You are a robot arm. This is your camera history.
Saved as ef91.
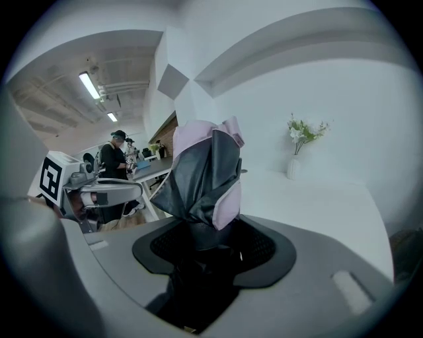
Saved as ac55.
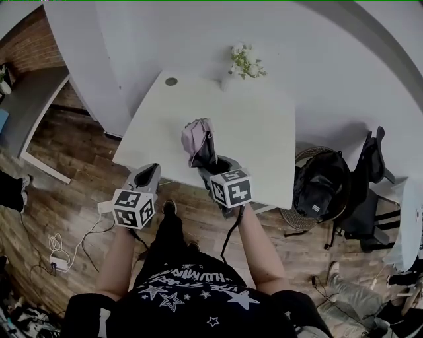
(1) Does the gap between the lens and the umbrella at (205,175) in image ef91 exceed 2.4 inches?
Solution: Yes
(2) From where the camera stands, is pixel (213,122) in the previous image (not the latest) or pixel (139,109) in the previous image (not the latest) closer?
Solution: Pixel (213,122) in the previous image (not the latest)
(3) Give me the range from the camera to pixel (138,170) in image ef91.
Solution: 51.7 inches
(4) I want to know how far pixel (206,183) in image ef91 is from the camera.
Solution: 3.7 inches
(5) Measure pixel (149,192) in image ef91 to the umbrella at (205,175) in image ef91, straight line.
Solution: 101.9 inches
